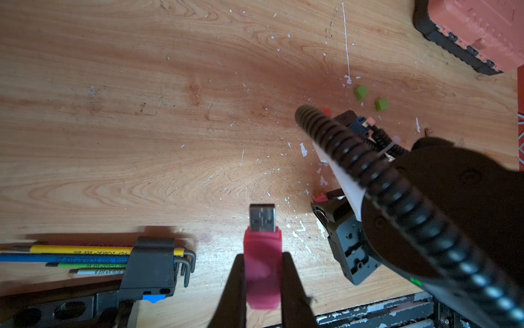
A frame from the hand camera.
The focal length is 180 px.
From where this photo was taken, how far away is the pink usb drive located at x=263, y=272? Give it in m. 0.087 meters
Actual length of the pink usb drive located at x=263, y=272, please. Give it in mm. 51 millimeters
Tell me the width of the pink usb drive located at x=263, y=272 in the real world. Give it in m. 0.018 meters
